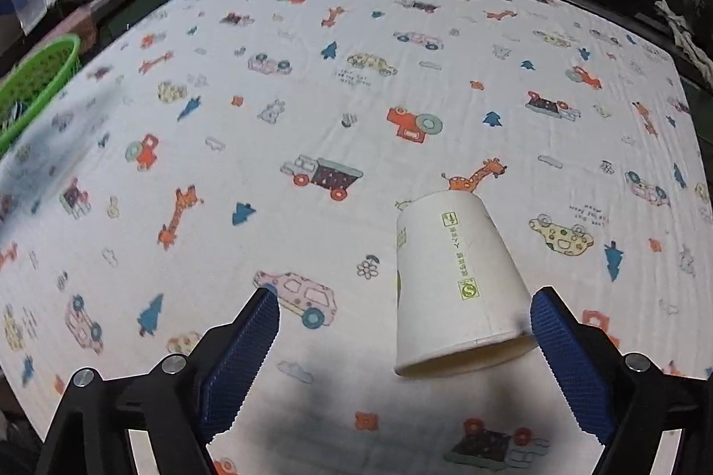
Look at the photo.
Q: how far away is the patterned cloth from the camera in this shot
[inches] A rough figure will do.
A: I'd say 10 inches.
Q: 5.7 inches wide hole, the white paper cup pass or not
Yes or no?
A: Yes
